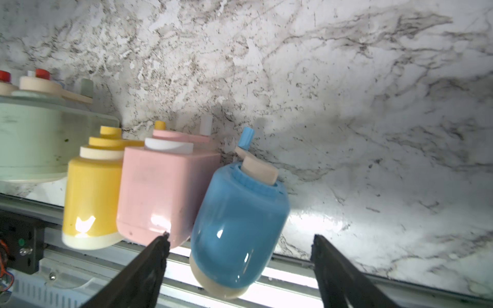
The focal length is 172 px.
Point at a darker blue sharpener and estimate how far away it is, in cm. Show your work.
Position in the image: (240, 213)
Edges: (203, 199), (281, 232)
Apparent size = √((281 - 203)² + (232 - 199)²) = 85 px
True size ≈ 5.5 cm
Distance = focal length · true size / apparent size = 172 · 5.5 / 85 = 11.1 cm
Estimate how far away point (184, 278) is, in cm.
19.9
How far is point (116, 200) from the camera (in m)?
0.132
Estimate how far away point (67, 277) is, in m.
0.236
